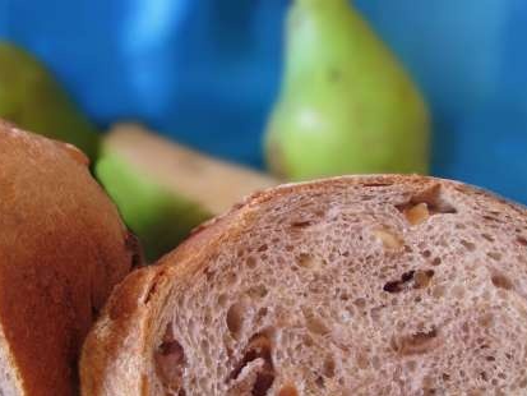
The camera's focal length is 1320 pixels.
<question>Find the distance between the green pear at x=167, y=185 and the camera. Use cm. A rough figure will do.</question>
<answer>54 cm.</answer>
